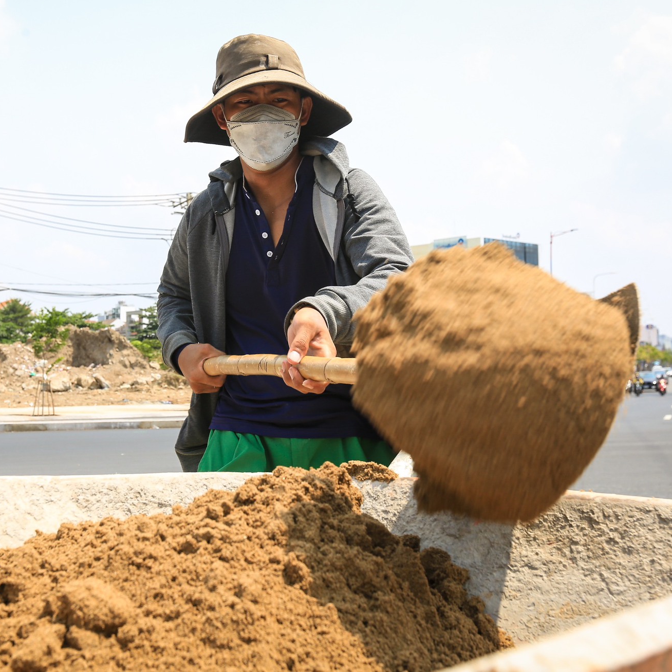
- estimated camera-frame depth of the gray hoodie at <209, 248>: 84.8 in.
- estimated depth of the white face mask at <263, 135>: 82.2 in.
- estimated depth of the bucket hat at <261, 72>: 80.7 in.
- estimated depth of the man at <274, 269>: 81.0 in.
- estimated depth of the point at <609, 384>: 50.4 in.
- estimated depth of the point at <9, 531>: 65.6 in.
